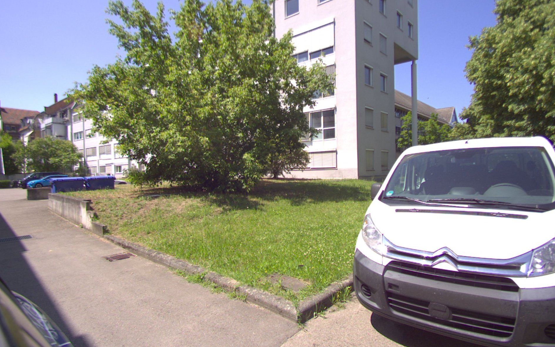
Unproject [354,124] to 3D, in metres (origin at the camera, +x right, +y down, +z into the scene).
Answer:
(5.39, -3.35, 20.59)

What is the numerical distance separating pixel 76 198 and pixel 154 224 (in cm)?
658

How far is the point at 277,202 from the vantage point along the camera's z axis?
9831 millimetres

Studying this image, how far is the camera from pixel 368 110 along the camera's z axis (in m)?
22.0

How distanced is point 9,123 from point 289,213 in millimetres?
91919

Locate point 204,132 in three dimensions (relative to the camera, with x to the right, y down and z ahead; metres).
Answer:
(-2.30, -1.24, 9.16)

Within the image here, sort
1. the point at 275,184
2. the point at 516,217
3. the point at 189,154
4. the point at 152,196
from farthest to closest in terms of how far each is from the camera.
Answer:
the point at 275,184, the point at 152,196, the point at 189,154, the point at 516,217

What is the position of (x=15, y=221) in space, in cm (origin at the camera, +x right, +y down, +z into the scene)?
(-1035, 183, 1139)

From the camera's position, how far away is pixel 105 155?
4491 centimetres

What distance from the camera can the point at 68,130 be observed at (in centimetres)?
5324

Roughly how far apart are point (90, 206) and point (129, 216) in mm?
1943

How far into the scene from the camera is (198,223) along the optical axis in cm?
766

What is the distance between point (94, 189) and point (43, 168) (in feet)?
143

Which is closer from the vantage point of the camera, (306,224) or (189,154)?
(306,224)

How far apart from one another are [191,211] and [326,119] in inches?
730

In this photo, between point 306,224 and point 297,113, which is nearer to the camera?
point 306,224

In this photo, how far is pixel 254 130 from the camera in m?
9.23

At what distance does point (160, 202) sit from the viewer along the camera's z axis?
967 centimetres

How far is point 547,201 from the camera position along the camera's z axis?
349cm

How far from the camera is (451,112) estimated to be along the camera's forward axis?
263 feet

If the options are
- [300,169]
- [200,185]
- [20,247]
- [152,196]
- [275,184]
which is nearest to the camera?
[20,247]

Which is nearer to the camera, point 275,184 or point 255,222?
point 255,222

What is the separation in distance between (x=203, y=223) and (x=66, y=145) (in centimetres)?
5278
